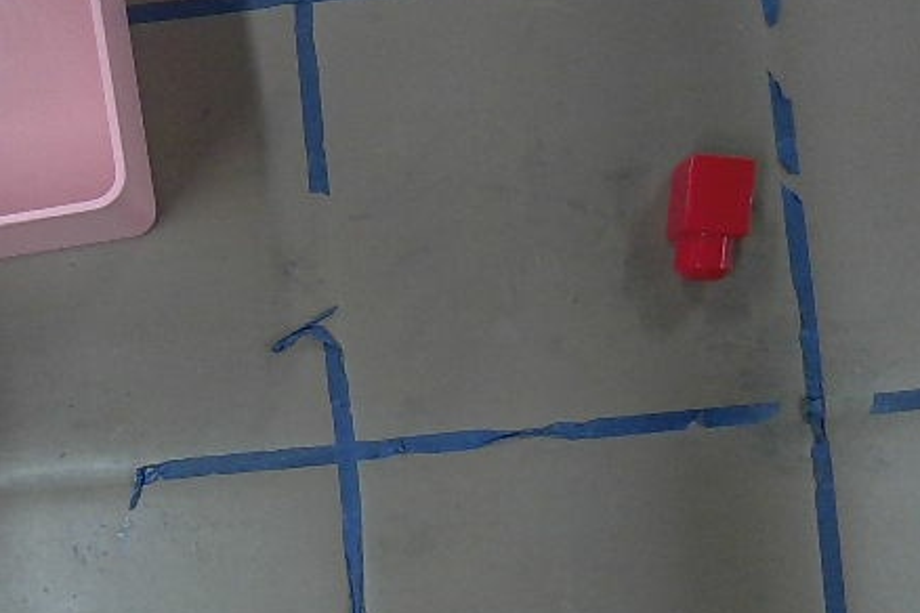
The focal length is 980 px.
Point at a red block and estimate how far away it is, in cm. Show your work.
Location: (708, 215)
Edges: (703, 280), (717, 154)
Span in the image = √((717 − 703)² + (280 − 154)²) = 127 px
Physical span ≈ 5.9 cm
Distance = focal length × physical span ÷ span in the image = 980 × 5.9 ÷ 127 = 45.5 cm
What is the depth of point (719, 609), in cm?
49.4
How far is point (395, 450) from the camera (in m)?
0.502
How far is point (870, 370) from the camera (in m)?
0.492
